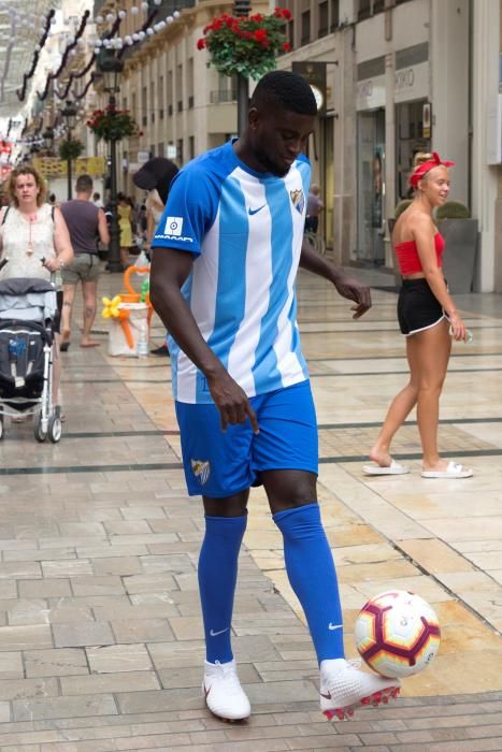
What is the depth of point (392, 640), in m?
3.897
